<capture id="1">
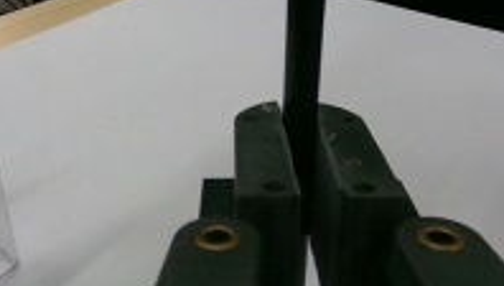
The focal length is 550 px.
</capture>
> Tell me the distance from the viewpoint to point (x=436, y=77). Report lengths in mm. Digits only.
407
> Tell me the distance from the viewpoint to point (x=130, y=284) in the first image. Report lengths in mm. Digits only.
237
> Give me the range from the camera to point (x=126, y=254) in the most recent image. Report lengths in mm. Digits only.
251
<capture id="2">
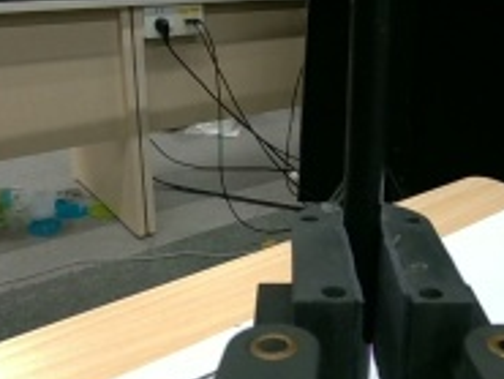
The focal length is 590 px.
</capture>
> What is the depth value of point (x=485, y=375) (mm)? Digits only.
65
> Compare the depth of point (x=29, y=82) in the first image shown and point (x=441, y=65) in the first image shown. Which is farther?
point (x=441, y=65) in the first image shown
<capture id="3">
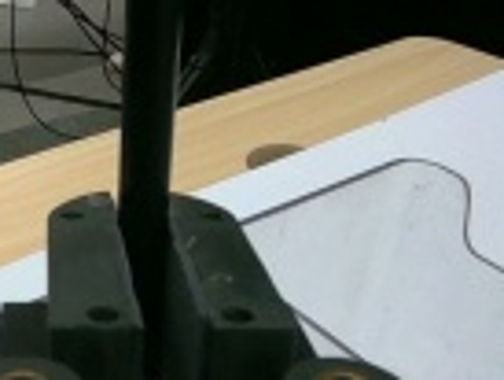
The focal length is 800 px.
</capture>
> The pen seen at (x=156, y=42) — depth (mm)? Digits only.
90
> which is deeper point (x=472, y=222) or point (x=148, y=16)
point (x=472, y=222)
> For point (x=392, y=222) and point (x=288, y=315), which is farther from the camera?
point (x=392, y=222)
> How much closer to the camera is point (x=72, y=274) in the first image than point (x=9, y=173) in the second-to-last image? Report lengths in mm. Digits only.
1933
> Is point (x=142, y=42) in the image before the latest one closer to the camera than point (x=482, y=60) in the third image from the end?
no
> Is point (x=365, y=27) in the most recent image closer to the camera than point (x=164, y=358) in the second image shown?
no
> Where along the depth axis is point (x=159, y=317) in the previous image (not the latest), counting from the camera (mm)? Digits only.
419
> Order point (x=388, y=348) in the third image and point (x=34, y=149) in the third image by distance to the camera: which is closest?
point (x=388, y=348) in the third image
